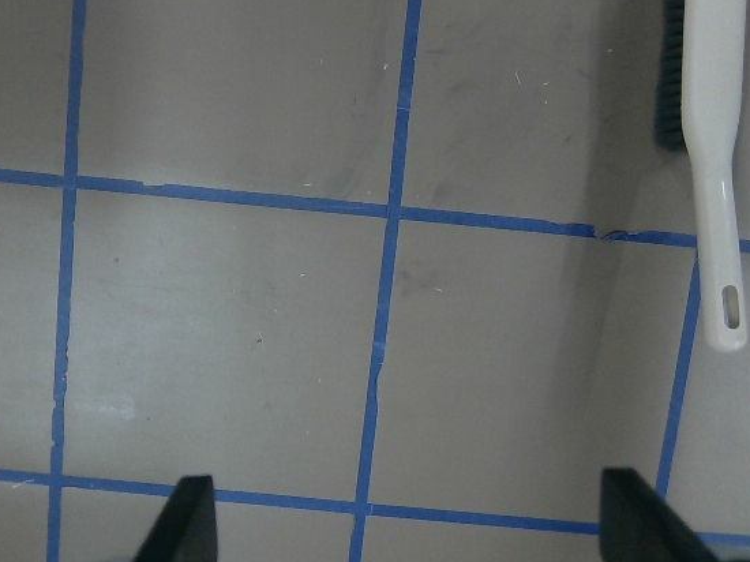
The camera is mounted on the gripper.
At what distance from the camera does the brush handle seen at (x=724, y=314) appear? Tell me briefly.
That's 40.3 cm.
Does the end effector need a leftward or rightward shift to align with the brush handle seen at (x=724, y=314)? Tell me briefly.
Right, as far as I can tell.
